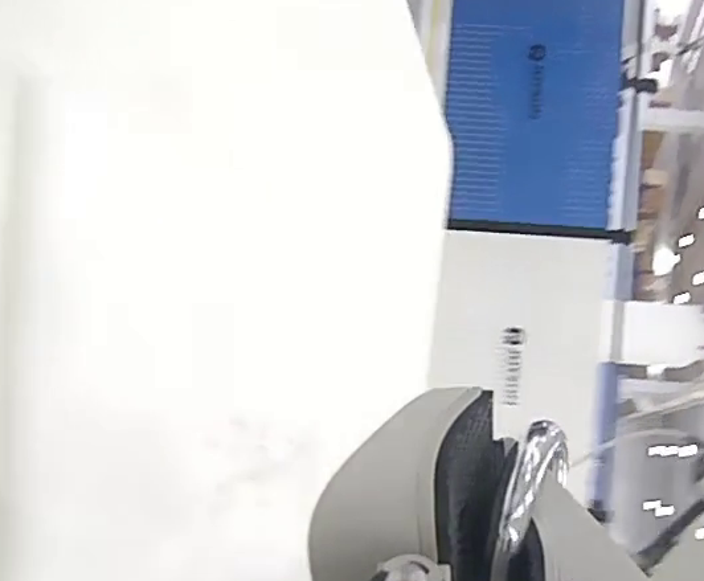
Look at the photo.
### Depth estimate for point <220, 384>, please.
284 millimetres

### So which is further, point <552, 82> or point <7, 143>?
point <552, 82>

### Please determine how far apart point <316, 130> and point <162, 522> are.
220 millimetres

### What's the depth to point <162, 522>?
246 millimetres

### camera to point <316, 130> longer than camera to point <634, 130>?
no

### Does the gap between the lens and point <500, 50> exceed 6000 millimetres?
no

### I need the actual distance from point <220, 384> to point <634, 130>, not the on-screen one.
3290 millimetres

